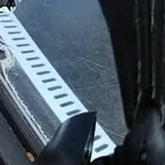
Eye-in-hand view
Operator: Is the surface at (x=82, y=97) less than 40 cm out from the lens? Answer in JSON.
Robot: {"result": true}
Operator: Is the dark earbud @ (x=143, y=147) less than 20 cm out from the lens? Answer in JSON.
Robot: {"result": true}
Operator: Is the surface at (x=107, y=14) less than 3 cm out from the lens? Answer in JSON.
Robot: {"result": false}
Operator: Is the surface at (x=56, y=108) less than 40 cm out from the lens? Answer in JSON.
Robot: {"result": true}
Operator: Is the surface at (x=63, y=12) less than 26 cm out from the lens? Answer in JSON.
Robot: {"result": false}
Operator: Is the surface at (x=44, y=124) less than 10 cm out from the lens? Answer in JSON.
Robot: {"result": false}
